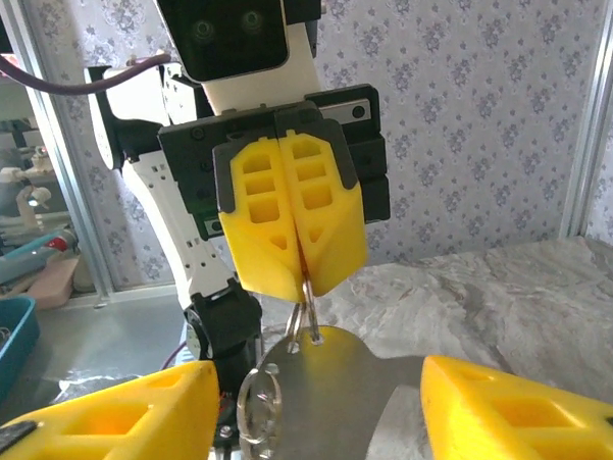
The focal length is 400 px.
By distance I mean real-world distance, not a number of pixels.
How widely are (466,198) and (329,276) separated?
2.603ft

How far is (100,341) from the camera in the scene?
657mm

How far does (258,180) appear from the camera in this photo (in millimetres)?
147

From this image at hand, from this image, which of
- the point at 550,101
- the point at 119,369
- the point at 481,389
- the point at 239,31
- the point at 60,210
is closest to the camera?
the point at 481,389

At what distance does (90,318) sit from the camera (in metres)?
0.718

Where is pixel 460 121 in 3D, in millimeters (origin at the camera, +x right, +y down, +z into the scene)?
(305, -214, 777)

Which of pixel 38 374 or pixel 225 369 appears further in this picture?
pixel 38 374

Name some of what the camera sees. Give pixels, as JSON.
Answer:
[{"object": "silvery keyring", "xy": [308, 313]}]

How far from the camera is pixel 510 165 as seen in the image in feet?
2.721

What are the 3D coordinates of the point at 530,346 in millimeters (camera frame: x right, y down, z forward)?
(323, 168, 563)

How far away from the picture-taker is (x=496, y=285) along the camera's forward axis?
2.328 feet

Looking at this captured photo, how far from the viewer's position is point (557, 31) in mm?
734

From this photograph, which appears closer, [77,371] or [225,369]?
[225,369]

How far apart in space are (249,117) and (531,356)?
0.551 metres

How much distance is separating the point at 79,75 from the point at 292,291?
703 mm

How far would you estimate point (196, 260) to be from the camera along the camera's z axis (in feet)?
1.557

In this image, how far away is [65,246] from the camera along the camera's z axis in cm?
95.8

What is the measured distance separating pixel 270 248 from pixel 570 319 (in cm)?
65.1
